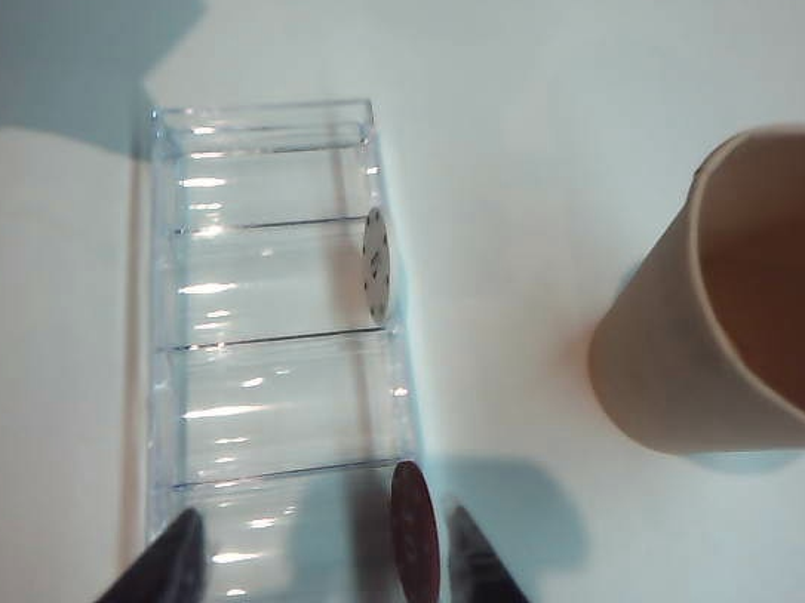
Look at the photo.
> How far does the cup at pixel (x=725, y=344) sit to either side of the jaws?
Right: 7.5cm.
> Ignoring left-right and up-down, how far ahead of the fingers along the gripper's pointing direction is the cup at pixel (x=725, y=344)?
Approximately 4.4cm.
